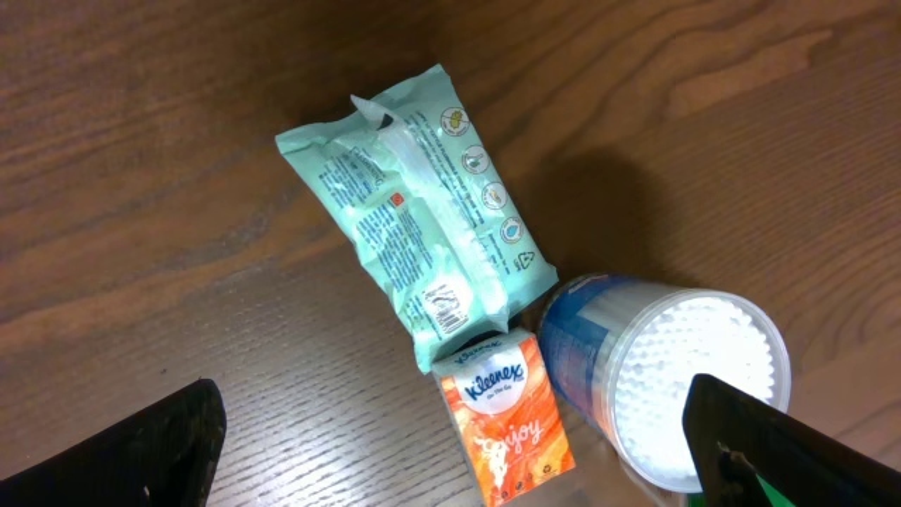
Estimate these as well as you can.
Lining my fingers up with the orange Kleenex pack at (x=503, y=409) takes a sideways move of 2.6 cm to the right.
Relative to my fingers, the mint wipes pack at (x=416, y=211) is on my left.
In the gripper's own frame, the mint wipes pack at (x=416, y=211)'s up/down displacement from the approach line is 0.1 cm up.
